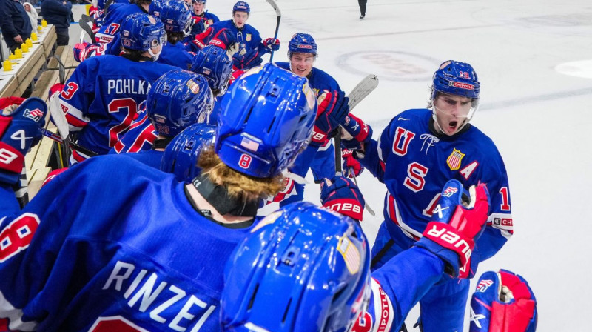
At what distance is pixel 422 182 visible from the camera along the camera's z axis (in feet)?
7.55

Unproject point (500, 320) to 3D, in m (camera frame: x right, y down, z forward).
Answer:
(0.54, 0.41, 1.30)

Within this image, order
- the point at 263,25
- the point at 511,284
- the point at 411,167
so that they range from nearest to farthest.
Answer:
the point at 511,284, the point at 411,167, the point at 263,25

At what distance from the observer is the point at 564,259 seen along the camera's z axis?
3240 millimetres

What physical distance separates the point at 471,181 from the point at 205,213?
5.07 ft

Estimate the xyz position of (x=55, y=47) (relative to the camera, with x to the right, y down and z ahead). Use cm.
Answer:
(-412, -203, 846)

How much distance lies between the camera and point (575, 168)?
442 cm

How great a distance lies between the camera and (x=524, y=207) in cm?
383

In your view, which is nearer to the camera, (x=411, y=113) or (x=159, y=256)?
(x=159, y=256)

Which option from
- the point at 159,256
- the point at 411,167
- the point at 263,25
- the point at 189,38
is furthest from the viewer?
the point at 263,25

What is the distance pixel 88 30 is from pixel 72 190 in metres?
5.33

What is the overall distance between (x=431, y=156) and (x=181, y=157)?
1176mm

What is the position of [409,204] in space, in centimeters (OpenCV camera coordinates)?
(55, 19, 237)

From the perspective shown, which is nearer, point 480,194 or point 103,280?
point 103,280

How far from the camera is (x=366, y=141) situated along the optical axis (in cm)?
262

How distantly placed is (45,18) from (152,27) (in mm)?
6947

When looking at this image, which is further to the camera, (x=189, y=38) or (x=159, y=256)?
(x=189, y=38)

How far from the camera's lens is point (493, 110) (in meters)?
5.65

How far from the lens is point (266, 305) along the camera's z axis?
2.39 ft

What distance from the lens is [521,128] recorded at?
5160 mm

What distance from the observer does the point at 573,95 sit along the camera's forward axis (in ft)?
20.4

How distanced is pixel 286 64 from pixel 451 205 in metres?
2.72

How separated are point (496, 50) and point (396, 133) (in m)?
6.67
